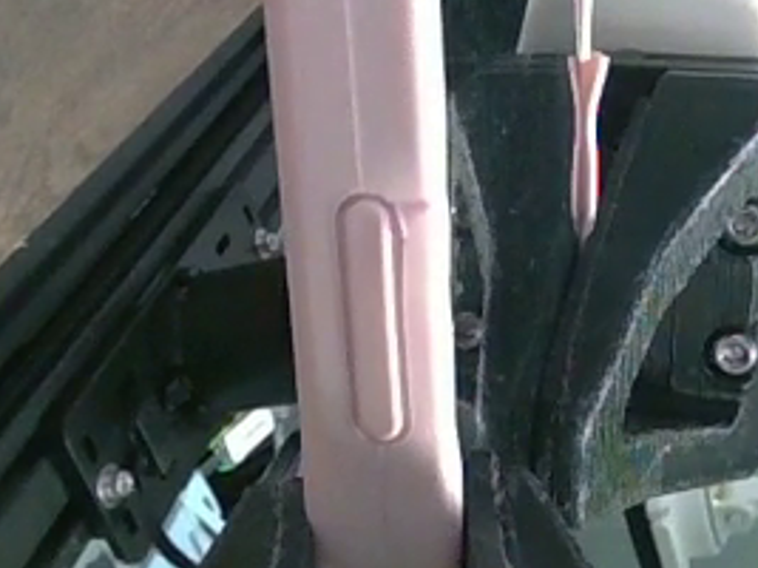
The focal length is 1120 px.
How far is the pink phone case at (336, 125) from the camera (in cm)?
7.9
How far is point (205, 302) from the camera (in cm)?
46.4
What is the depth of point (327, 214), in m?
0.077
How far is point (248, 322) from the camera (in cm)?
45.2
